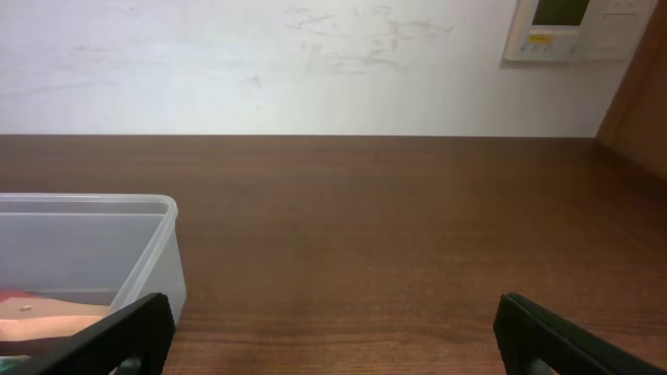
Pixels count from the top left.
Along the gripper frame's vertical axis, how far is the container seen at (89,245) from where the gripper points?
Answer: The gripper should go 90 mm down.
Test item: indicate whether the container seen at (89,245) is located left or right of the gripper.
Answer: Looks like left.
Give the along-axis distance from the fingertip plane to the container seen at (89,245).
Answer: 161 mm more.
